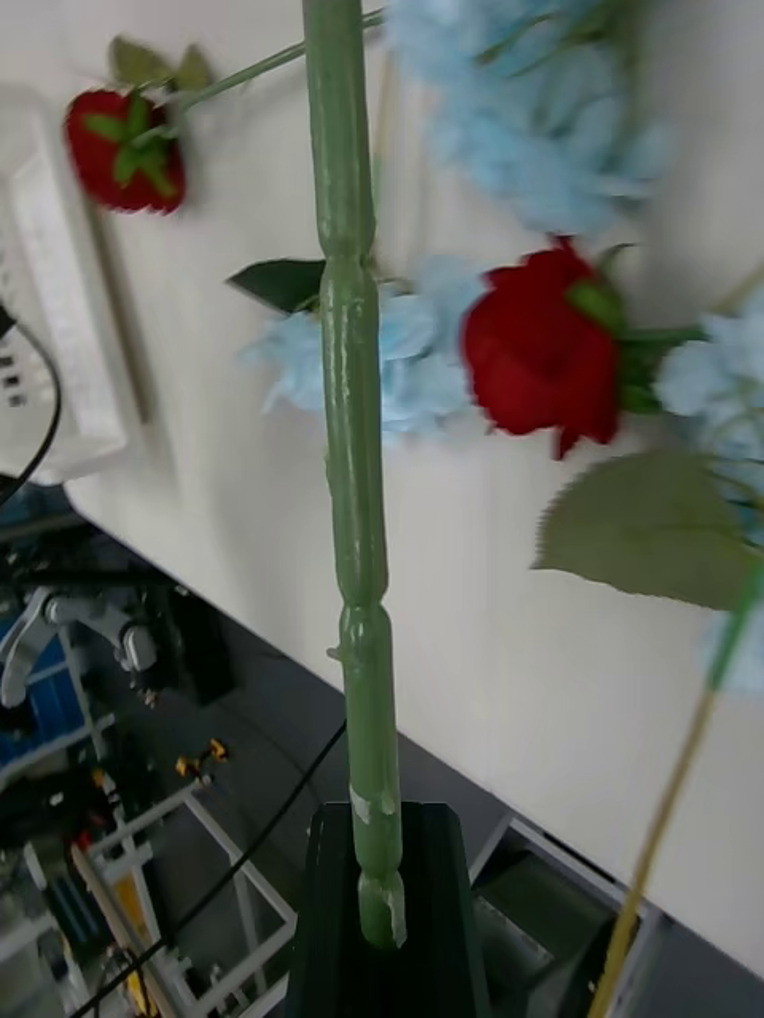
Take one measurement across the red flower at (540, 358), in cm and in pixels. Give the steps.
Physical span ≈ 7.5 cm
Edge pixels: (515, 268), (567, 450)
Span in the image = √((567 − 515)² + (450 − 268)²) = 189 px
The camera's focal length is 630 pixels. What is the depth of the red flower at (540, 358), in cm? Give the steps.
Depth = focal length × physical span / span in the image = 630 × 7.5 / 189 = 25.0 cm
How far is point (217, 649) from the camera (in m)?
2.668
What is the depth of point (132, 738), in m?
4.474
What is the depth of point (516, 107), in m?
0.223
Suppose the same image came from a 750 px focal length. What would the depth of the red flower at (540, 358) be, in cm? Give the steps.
Depth = focal length × physical span / span in the image = 750 × 7.5 / 189 = 29.8 cm
